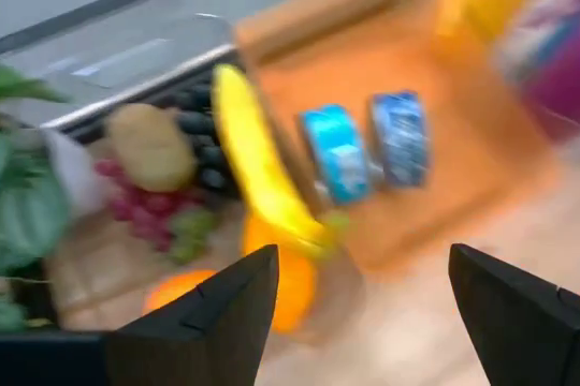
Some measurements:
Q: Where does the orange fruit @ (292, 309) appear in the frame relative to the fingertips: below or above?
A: below
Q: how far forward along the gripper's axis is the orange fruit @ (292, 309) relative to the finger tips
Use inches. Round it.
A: 4 in
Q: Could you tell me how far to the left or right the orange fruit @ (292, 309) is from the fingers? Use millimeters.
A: left: 41 mm
